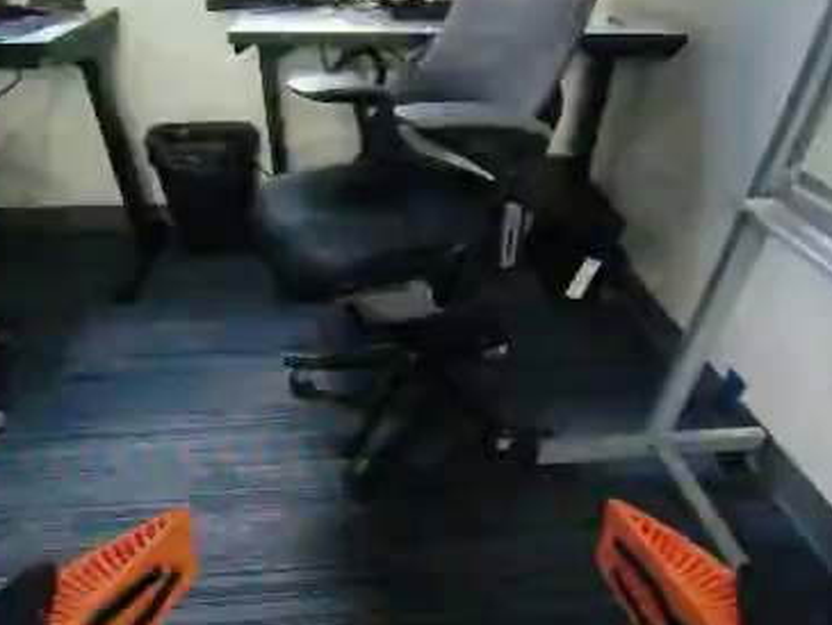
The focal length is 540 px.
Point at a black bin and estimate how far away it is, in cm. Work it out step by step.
Location: (208, 176)
Edge pixels: (201, 122), (201, 254)
Size in the image = 254 - 122 = 132 px
Actual size ≈ 45.4 cm
Depth = focal length · actual size / size in the image = 540 · 45.4 / 132 = 185.7 cm
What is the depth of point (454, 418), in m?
1.386
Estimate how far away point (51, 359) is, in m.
1.555
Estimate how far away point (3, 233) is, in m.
2.134
